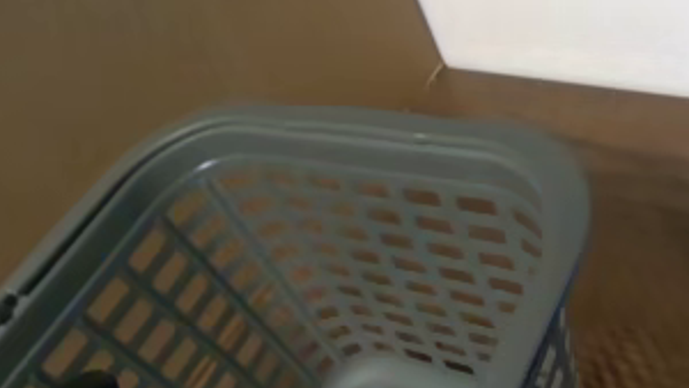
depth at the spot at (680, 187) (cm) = 63.0
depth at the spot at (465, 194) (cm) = 38.9
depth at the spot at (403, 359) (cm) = 58.9
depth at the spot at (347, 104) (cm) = 79.7
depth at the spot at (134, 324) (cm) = 49.7
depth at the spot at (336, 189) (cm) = 46.9
